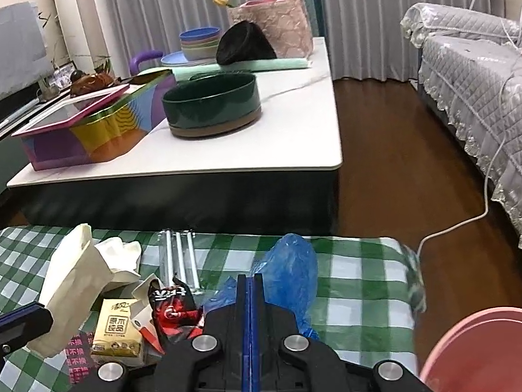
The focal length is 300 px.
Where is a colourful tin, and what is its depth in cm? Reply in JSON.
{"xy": [92, 125], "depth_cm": 37.1}
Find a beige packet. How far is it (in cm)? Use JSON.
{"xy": [117, 326], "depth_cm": 26.6}
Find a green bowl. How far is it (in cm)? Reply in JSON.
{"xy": [212, 106], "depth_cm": 37.3}
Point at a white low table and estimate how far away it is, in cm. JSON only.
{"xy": [249, 135], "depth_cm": 38.6}
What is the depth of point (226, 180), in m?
0.336
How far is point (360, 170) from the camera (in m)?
1.040
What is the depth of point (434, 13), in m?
1.067
